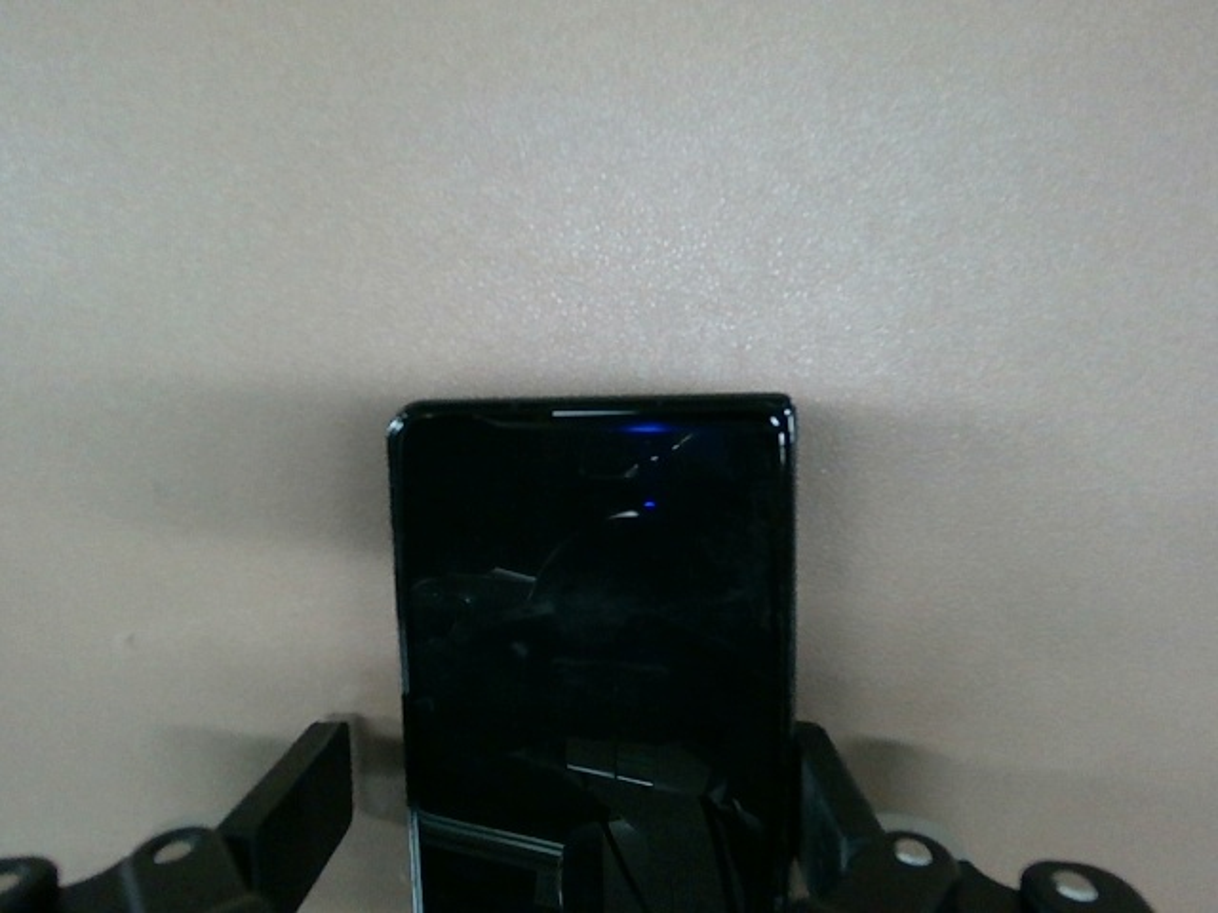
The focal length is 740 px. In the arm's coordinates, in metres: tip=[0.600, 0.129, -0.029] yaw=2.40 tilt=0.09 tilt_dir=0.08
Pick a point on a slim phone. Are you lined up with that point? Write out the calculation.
Slim phone: pixel (594, 550)
Where the gripper would land: (568, 743)
Gap right in the picture: about 0.011 m
Gap up in the picture: about 0.053 m
Picture right, in the arm's axes = (cos(yaw), sin(yaw)) = (cos(2.40), sin(2.40)) = (-0.737, 0.675)
Picture up, in the arm's axes = (-sin(yaw), cos(yaw)) = (-0.675, -0.737)
Move = gap right * picture right + gap up * picture up = 0.011 * (-0.737, 0.675) + 0.053 * (-0.675, -0.737) = (-0.044, -0.032) m
Goal = tip + move = (0.600, 0.129) + (-0.044, -0.032) = (0.556, 0.097) m
Distance to move = sqrt((-0.044)^2 + (-0.032)^2) = 0.054 m
Lined up (within 0.02 m)? 0.054 >= 0.02, so no
